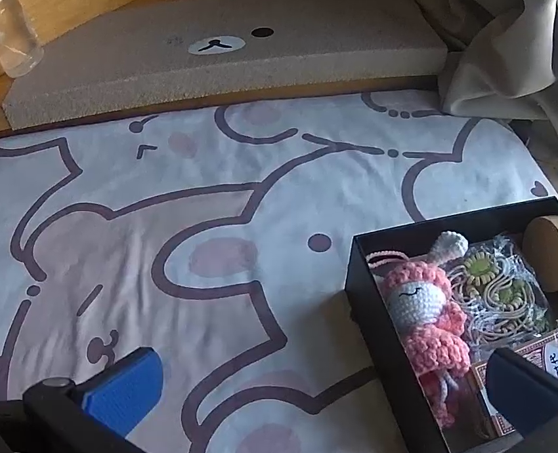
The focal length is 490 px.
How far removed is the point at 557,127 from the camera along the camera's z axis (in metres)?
0.55

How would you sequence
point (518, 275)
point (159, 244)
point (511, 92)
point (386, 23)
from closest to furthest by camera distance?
1. point (518, 275)
2. point (159, 244)
3. point (511, 92)
4. point (386, 23)

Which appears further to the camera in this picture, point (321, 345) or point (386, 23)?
point (386, 23)

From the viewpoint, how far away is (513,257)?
372 millimetres

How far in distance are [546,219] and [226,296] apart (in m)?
0.28

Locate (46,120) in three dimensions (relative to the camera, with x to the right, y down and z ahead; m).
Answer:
(-0.286, -0.130, 0.541)

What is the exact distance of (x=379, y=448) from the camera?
31.4 centimetres

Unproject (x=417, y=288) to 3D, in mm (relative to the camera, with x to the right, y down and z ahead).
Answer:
(100, 45, 342)

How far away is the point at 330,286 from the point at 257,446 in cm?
14.9

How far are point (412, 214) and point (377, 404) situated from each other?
0.20 meters

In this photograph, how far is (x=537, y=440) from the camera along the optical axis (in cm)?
6.7

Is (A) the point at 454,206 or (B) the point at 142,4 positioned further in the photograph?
(B) the point at 142,4

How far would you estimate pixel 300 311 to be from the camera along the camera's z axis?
39.2cm

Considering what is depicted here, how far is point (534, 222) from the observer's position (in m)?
0.39

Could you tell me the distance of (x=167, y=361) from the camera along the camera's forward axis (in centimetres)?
36.5

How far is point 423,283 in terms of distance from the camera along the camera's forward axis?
13.52 inches

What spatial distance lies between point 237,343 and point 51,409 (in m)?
0.30
